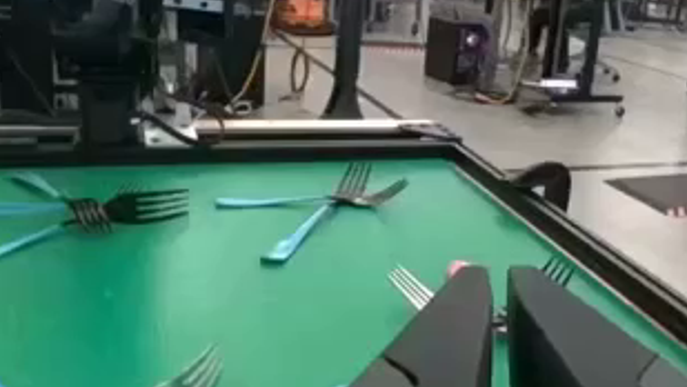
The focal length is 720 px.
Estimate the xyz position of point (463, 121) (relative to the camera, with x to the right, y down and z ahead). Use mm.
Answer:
(687, -409, 4037)

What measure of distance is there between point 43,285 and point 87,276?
0.087 ft

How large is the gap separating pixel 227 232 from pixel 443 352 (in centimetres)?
51.0

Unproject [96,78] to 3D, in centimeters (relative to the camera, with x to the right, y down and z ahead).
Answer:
(-22.7, -10.8, 70.3)

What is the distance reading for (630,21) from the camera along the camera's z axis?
17.564ft

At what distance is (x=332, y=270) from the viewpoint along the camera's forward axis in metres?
0.52

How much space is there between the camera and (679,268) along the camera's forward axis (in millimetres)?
2420

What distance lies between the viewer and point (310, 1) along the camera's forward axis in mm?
4924

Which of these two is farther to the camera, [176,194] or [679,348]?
[176,194]

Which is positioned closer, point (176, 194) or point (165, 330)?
point (165, 330)

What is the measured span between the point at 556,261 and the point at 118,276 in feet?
1.05

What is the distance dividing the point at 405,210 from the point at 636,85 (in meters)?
4.96

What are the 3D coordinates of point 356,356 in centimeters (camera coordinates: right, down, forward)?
(0.9, 9.3, 41.9)

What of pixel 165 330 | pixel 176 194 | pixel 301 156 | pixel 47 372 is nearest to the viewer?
pixel 47 372

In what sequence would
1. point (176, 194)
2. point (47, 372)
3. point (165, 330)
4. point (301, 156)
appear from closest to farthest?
point (47, 372), point (165, 330), point (176, 194), point (301, 156)

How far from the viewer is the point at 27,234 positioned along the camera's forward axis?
21.82 inches

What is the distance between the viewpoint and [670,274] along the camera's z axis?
2.35 meters

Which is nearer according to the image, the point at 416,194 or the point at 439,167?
the point at 416,194

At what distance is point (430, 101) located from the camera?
4.38 meters

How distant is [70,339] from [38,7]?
25.9cm

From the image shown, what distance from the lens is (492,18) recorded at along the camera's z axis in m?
4.72

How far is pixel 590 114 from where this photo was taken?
4397 millimetres

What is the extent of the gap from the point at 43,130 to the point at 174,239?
0.27m
